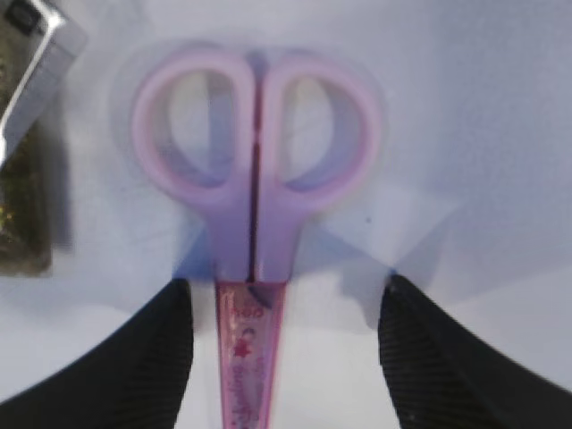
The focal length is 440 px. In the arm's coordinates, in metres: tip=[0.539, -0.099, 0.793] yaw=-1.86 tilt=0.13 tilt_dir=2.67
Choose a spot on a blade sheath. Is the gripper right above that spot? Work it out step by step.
Blade sheath: pixel (253, 349)
Spot straight below the gripper: (283, 289)
Error right in the picture ≈ -0.008 m
Error up in the picture ≈ -0.013 m
Picture right, in the arm's axes = (cos(yaw), sin(yaw)) = (cos(-1.86), sin(-1.86)) = (-0.285, -0.958)
Picture up, in the arm's axes = (-sin(yaw), cos(yaw)) = (0.958, -0.285)
Move = error right * picture right + error up * picture up = -0.008 * (-0.285, -0.958) + (-0.013) * (0.958, -0.285) = (-0.010, 0.011) m
Goal = tip + move = (0.539, -0.099) + (-0.010, 0.011) = (0.529, -0.088) m
Length of the move = sqrt((-0.010)^2 + 0.011^2) = 0.015 m
Lined up (within 0.02 m)? 0.015 < 0.02, so yes
